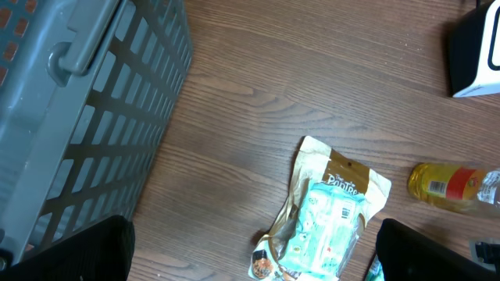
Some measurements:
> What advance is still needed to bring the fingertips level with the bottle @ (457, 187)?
About 18.5 centimeters.
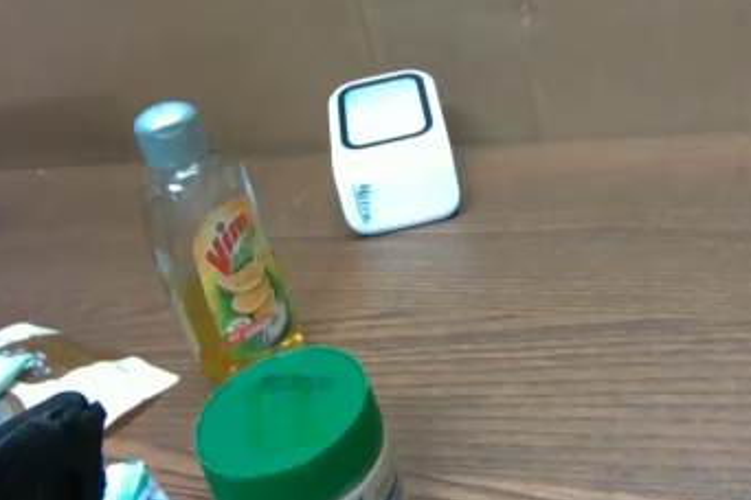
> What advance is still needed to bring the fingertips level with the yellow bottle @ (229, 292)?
About 24.3 centimeters.
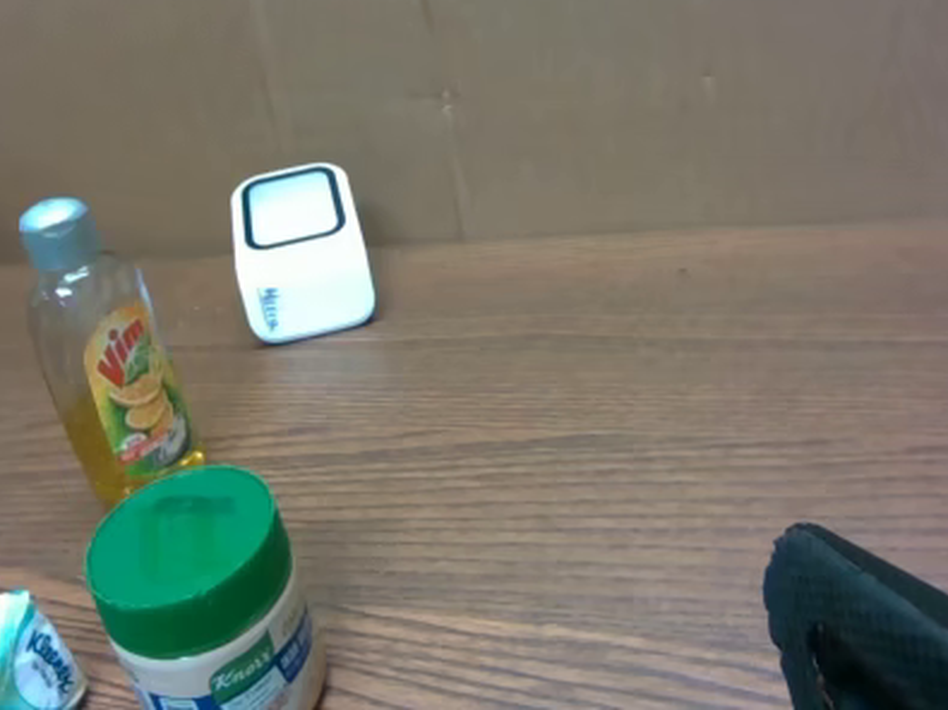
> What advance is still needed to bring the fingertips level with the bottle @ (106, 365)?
About 24.5 centimeters.
